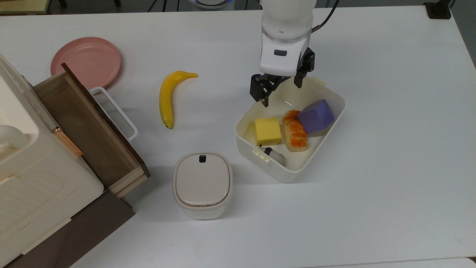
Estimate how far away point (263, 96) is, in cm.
70.2
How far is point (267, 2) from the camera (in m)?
0.503
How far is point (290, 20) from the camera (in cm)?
51.5
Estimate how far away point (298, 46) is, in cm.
55.4
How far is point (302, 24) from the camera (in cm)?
53.2
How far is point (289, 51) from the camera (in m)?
0.554
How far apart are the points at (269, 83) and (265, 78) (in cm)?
3.7
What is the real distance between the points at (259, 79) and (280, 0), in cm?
19.3
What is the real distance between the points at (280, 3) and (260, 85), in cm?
19.4
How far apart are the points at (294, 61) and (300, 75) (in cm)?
16.3
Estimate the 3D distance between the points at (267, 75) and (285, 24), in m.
0.149
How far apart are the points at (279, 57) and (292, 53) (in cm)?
2.2
